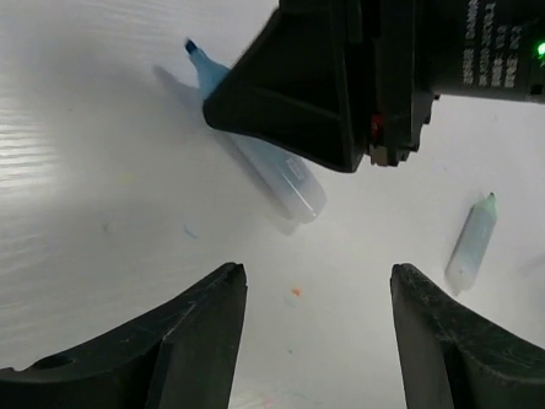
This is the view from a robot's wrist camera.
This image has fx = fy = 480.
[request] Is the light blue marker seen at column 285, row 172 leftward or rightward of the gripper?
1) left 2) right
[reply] 1
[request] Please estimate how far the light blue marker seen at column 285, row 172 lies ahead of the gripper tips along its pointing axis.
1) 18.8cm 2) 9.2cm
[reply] 2
